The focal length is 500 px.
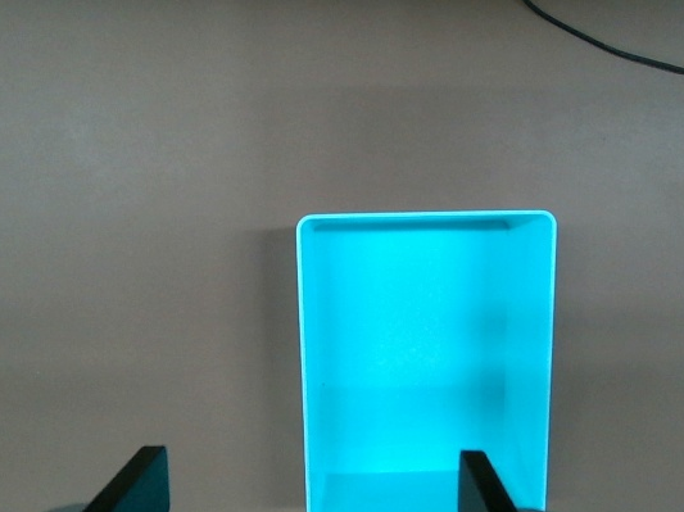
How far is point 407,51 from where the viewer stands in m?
0.537

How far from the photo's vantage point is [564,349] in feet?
1.846

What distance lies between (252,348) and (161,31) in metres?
0.355

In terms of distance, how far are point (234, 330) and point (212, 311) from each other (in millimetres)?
33

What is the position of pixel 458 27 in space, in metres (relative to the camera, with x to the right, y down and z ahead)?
(0.124, -0.242, 0.535)

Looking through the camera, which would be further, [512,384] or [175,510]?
[175,510]

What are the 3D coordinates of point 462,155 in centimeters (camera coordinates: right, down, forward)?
(13.2, -10.9, 54.6)

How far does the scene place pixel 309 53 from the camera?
0.537 metres

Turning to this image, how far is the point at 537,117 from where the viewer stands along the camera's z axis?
1.778ft

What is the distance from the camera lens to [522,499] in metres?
0.504

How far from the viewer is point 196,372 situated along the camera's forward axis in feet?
1.857

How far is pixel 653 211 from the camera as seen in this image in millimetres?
550

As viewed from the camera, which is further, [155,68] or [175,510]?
[175,510]

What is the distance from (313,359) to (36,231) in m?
0.338

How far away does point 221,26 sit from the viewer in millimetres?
535

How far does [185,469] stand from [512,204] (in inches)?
19.12

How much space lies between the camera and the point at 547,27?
0.534m

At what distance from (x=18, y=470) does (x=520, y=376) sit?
589mm

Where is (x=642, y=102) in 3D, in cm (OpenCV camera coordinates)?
(32.8, -16.8, 54.0)

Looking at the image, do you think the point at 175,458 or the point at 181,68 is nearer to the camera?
the point at 181,68

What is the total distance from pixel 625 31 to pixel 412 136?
25.4 cm
